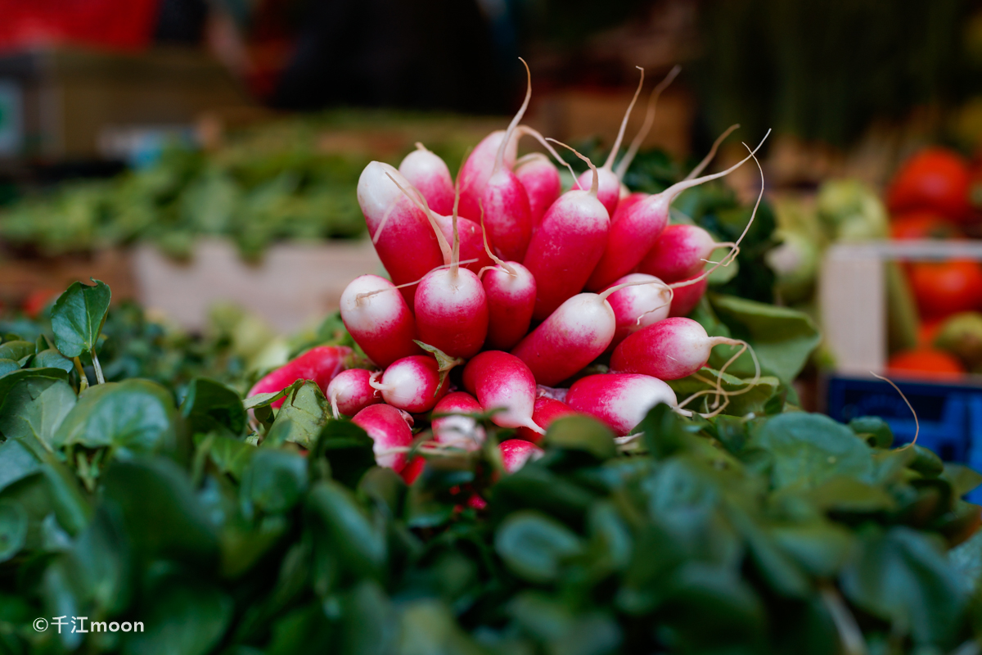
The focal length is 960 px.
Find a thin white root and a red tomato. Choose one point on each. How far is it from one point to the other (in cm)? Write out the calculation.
Thin white root: pixel (646, 123), depth: about 36.0 cm
Red tomato: pixel (932, 185), depth: about 70.8 cm
Gap in the image plane: about 26.9 cm
Depth gap = 70.8 - 36.0 = 34.8 cm
Total distance = sqrt(gap in the image plane^2 + depth gap^2) = sqrt(26.9^2 + 34.8^2) = 44.0 cm
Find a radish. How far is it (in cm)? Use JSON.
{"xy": [506, 200], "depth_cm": 31.4}
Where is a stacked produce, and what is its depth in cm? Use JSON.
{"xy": [517, 295], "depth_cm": 30.4}
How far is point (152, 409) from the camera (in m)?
0.262
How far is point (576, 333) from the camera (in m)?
0.300
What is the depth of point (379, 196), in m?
0.307
